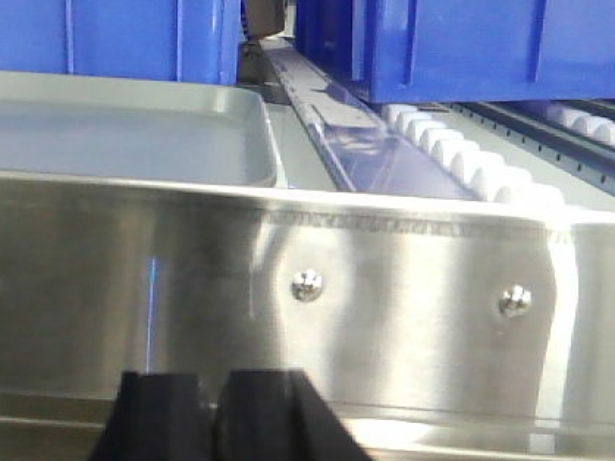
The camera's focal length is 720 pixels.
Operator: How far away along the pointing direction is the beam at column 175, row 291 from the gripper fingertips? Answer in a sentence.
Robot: The gripper's remaining advance to be level with the beam at column 175, row 291 is 8.6 cm.
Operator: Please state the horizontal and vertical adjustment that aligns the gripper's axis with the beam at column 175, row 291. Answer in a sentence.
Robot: The sideways and vertical offset from the gripper's axis to the beam at column 175, row 291 is 0.8 cm to the left and 2.2 cm down.
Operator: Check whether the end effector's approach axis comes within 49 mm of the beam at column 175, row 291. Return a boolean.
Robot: True
